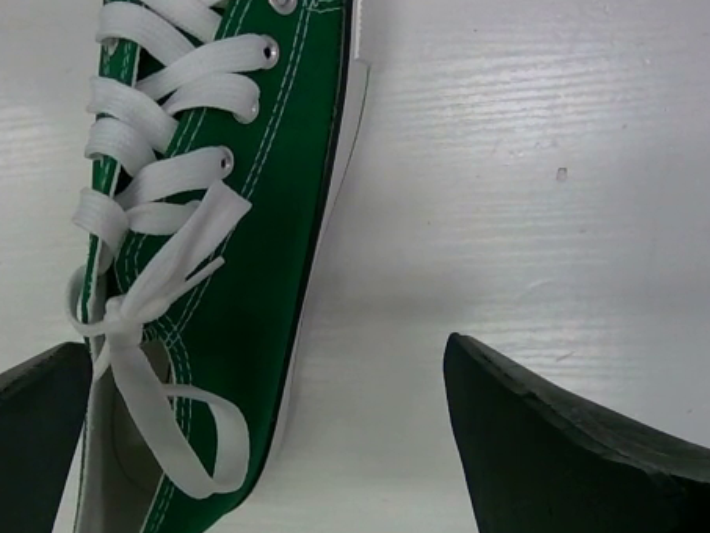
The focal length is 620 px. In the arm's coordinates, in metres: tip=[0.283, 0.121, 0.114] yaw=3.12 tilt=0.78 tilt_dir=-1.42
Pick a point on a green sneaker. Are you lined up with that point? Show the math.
Green sneaker: pixel (229, 87)
Going straight down, the gripper lands at: (305, 306)
Error right in the image ≈ -0.013 m
Error up in the image ≈ 0.068 m
Image right, in the arm's axes = (cos(yaw), sin(yaw)) = (cos(3.12), sin(3.12)) = (-1.000, 0.022)
Image up, in the arm's axes = (-sin(yaw), cos(yaw)) = (-0.022, -1.000)
Move = error right · image right + error up · image up = -0.013 · (-1.000, 0.022) + 0.068 · (-0.022, -1.000) = (0.012, -0.068) m
Goal = tip + move = (0.283, 0.121) + (0.012, -0.068) = (0.295, 0.053) m
Length of the move = √(0.012² + (-0.068)²) = 0.069 m
Lined up (within 0.02 m)? 0.069 ≥ 0.02, so no
